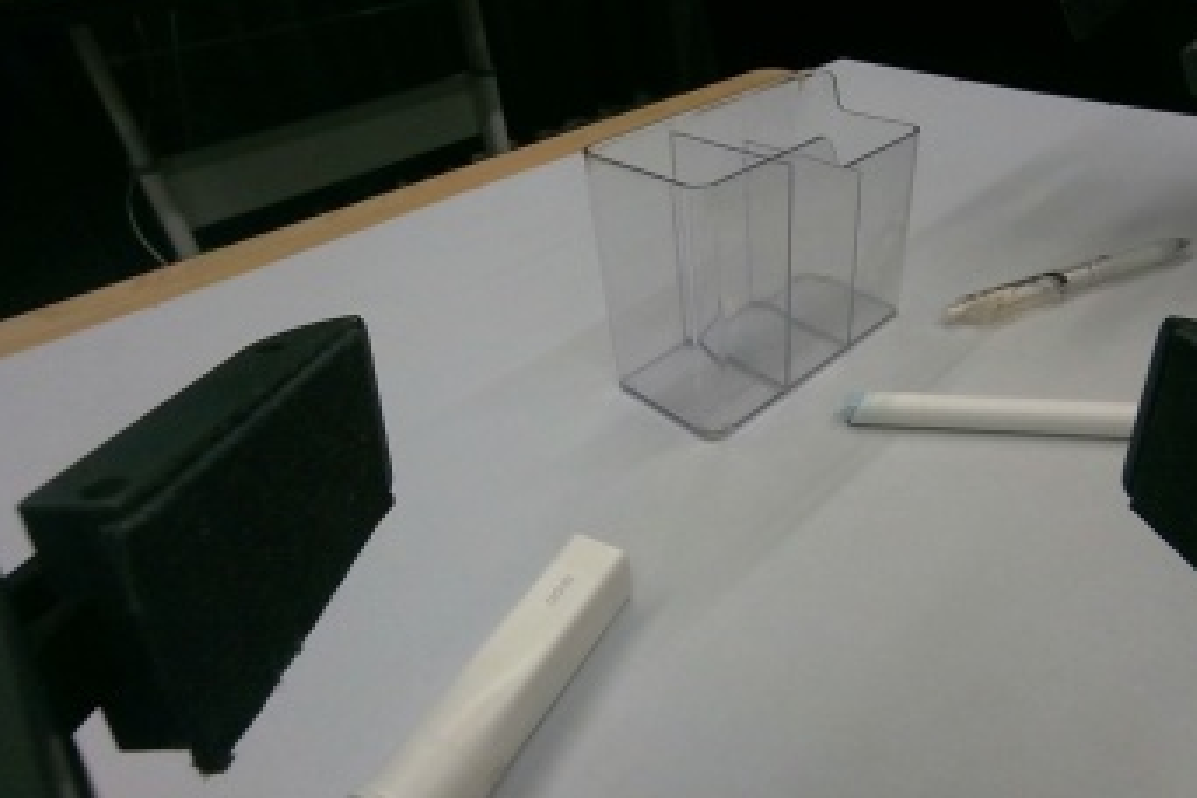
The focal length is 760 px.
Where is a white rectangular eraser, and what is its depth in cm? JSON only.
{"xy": [449, 764], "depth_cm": 17.1}
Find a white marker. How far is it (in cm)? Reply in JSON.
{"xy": [1100, 421], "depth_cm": 27.3}
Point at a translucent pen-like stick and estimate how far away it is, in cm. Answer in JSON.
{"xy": [1006, 299], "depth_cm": 34.4}
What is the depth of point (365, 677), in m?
0.215
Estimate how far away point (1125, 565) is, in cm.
23.1
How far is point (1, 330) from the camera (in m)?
0.427
